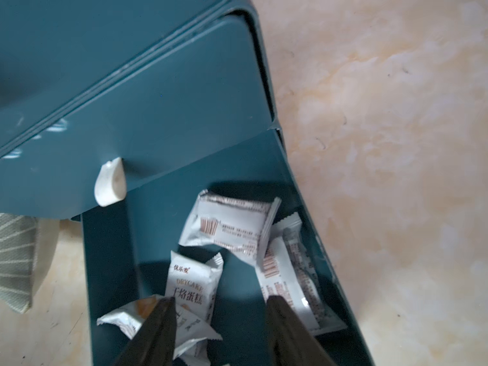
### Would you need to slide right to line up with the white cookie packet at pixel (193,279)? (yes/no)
no

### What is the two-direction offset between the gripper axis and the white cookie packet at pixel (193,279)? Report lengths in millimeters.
23 millimeters to the left and 66 millimeters down

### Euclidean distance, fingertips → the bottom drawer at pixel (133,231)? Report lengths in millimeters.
180 millimeters

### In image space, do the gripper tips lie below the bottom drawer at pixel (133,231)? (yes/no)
yes

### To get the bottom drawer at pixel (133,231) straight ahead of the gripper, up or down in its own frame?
down

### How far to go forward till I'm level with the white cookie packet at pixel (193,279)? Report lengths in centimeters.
7.9 centimeters

